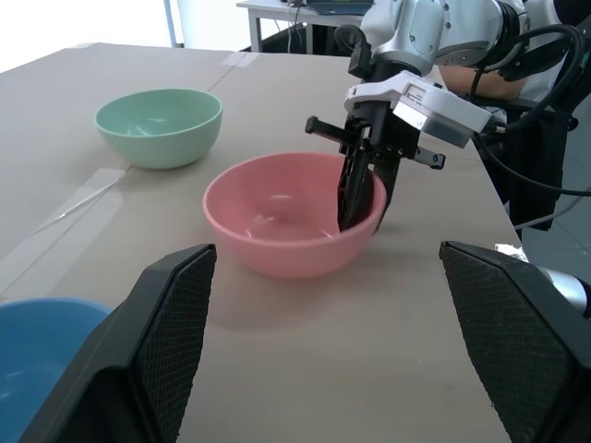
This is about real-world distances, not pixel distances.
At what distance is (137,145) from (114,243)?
0.113m

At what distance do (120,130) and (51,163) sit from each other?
0.087 metres

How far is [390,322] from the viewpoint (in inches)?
9.60

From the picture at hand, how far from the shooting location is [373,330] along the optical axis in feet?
0.784

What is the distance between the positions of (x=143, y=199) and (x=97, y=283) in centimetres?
10.8

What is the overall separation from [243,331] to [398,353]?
0.326ft

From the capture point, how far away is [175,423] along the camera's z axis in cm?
7.0

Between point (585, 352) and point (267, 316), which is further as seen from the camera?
point (267, 316)

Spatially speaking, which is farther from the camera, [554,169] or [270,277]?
[554,169]

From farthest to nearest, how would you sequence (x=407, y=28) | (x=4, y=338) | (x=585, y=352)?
(x=407, y=28)
(x=4, y=338)
(x=585, y=352)

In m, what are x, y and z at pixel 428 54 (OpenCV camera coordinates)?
(0.101, -0.129, 0.276)

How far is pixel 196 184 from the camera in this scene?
38.1 centimetres

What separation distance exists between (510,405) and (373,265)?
0.715 ft

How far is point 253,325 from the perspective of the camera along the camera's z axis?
241mm

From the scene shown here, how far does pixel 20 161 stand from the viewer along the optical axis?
0.424 metres

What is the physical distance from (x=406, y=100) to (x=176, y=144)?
0.812ft

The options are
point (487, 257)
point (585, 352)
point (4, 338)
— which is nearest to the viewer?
point (585, 352)

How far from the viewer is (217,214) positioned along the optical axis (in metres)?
0.282

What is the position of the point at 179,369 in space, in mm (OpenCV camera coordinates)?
(-23, 30, 73)

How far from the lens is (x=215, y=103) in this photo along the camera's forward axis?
0.427 m

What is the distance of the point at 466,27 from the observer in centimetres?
30.7

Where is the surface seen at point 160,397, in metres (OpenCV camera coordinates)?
(-0.024, 0.031, 0.064)

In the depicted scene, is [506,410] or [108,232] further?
[108,232]
